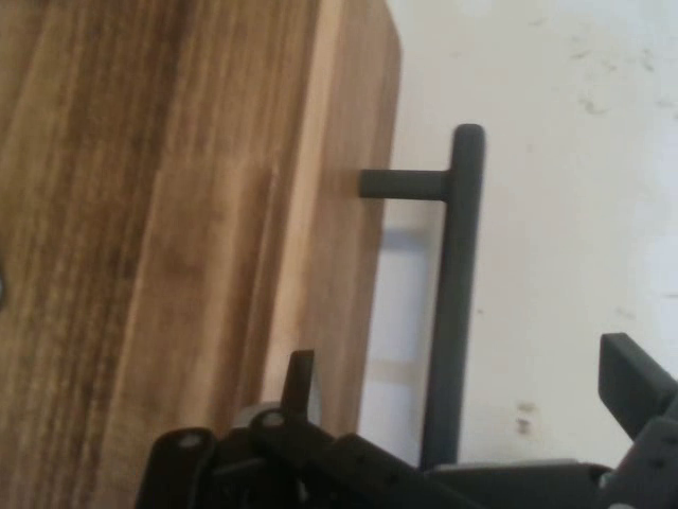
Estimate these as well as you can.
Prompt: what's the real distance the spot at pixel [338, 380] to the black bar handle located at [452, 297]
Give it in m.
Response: 0.063

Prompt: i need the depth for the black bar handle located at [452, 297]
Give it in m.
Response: 0.264

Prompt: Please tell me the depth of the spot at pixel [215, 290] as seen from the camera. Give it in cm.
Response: 22.5

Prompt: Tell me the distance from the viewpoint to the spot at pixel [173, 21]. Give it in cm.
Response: 25.3

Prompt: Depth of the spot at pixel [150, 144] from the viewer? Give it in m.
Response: 0.245

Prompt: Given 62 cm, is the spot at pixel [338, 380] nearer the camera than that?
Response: Yes.

